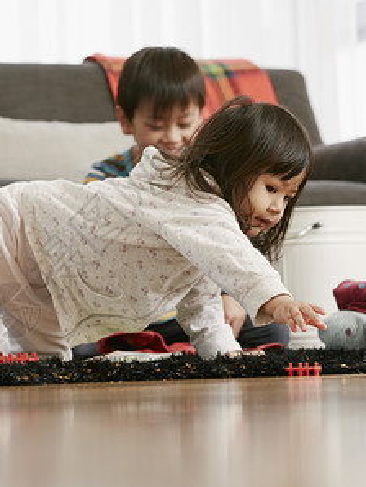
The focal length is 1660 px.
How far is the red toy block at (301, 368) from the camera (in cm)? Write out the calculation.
Edges: (284, 368), (321, 368)
Physical size ~ 5.1 cm
Apparent size = 321 - 284 = 37 px
Distance = focal length * physical size / apparent size = 1660 * 5.1 / 37 = 228.8 cm
